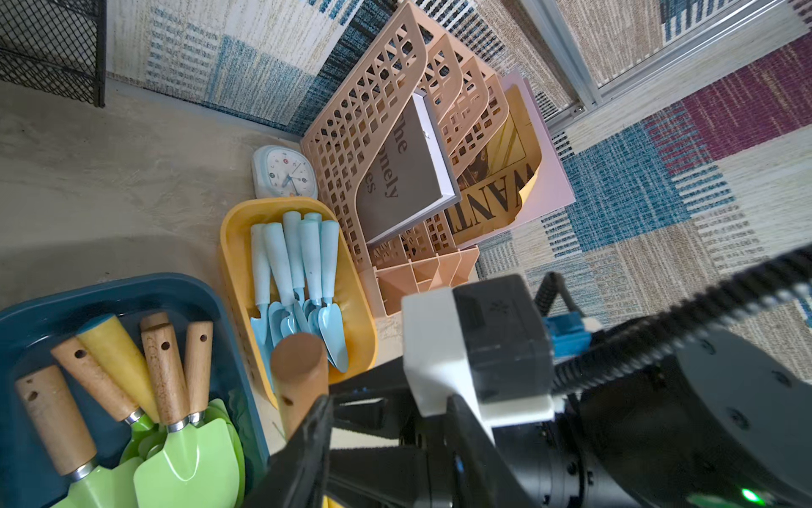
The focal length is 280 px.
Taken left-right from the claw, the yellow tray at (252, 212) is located 17.5 cm to the left.
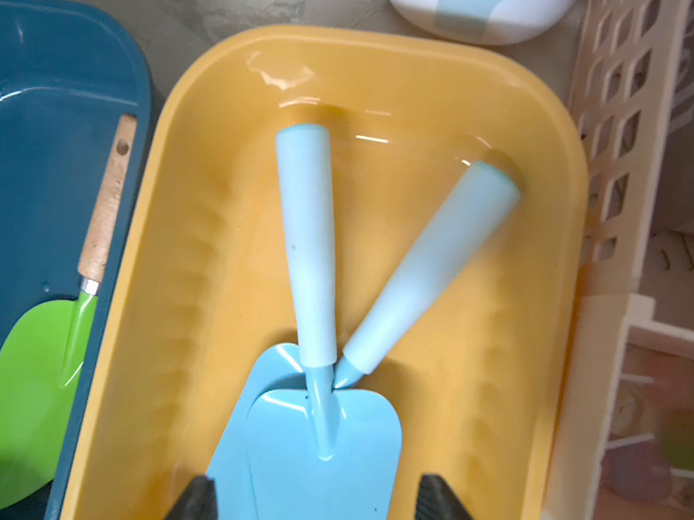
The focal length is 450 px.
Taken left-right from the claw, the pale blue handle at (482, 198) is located 7.0 cm to the right.
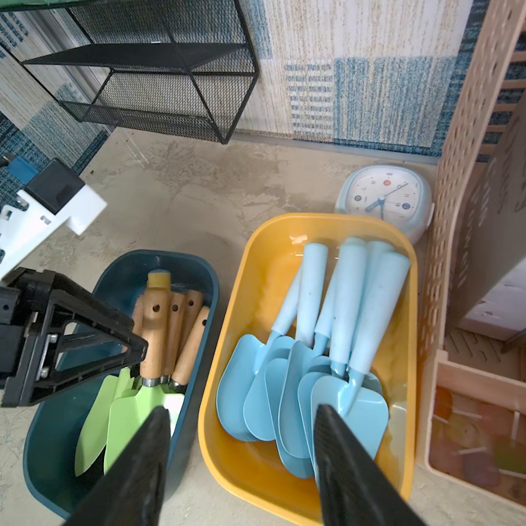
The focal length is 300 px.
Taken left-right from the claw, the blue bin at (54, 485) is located 18.3 cm to the left.
